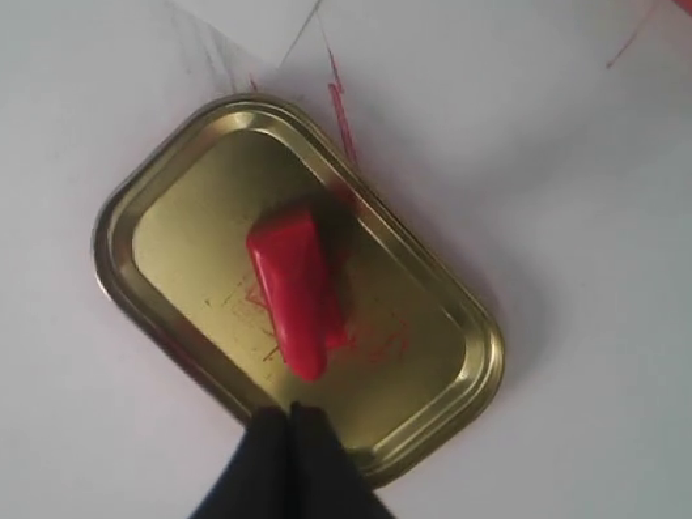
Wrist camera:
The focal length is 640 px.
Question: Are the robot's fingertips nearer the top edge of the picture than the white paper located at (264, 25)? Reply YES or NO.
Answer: NO.

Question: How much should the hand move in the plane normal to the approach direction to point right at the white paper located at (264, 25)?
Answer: Left by 0.2 inches, up by 3.0 inches.

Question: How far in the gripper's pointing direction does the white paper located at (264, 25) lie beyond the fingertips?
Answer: Approx. 4.2 inches.

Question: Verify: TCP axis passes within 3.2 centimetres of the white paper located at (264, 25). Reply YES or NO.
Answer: NO.

